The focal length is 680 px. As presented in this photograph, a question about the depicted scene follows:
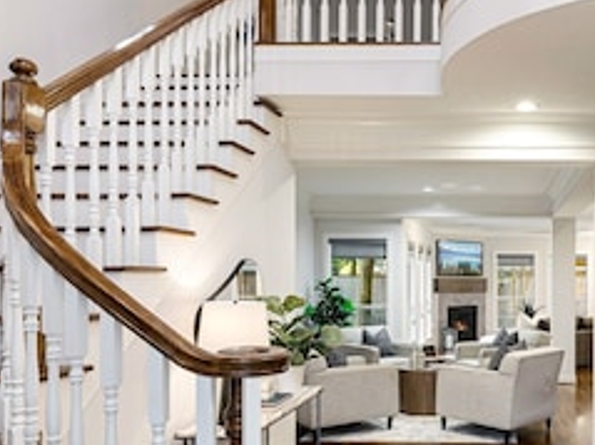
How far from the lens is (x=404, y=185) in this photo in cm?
747

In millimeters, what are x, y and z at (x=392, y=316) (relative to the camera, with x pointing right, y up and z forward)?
(1451, -1418, 10082)

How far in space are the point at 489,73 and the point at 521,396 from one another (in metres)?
2.86

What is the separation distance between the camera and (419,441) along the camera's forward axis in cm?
556

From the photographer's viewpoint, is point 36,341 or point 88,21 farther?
point 88,21

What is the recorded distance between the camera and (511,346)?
20.1 ft

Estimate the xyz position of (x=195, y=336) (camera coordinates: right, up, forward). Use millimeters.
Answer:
(-445, -564, 3492)

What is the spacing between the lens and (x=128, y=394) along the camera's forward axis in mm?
2946

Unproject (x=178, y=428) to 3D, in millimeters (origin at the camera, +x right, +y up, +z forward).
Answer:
(-526, -997, 3443)

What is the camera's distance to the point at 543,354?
536cm

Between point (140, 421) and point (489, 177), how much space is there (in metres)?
4.47

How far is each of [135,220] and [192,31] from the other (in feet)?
3.94

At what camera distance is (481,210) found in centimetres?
910

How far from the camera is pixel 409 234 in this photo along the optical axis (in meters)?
10.3

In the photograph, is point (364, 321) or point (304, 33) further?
point (364, 321)

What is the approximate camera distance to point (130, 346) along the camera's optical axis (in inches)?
118

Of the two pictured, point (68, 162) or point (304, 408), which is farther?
point (304, 408)

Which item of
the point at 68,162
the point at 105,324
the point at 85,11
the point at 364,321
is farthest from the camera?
the point at 364,321

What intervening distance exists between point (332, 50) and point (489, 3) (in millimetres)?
1434

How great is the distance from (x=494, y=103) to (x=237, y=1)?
63.1 inches

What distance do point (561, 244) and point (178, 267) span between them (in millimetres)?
6048

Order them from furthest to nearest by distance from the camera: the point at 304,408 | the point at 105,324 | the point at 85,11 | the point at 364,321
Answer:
1. the point at 364,321
2. the point at 304,408
3. the point at 85,11
4. the point at 105,324

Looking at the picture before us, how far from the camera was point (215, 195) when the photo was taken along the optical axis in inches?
150
